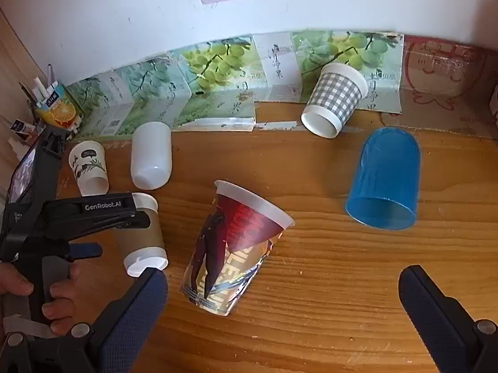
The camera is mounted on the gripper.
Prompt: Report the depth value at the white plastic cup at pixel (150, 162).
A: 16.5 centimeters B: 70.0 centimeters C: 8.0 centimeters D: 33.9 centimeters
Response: D

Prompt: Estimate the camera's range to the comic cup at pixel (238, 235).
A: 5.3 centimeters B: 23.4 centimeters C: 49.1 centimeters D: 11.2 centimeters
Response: B

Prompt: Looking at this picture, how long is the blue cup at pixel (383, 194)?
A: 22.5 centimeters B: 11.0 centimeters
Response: B

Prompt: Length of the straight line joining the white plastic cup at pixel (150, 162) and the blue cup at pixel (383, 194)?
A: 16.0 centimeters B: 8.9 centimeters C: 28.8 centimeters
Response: C

